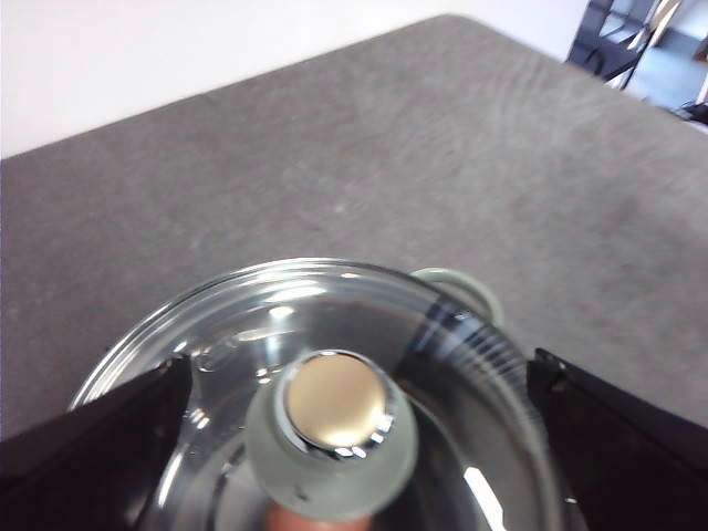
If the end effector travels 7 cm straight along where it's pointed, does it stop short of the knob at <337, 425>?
Nope
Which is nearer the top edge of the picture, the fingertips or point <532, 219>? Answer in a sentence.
Point <532, 219> is nearer the top of the picture than the fingertips.
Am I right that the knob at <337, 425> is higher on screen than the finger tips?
Nope.
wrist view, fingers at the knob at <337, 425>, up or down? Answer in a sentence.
To face the knob at <337, 425> head-on, the arm should shift in its camera frame down.
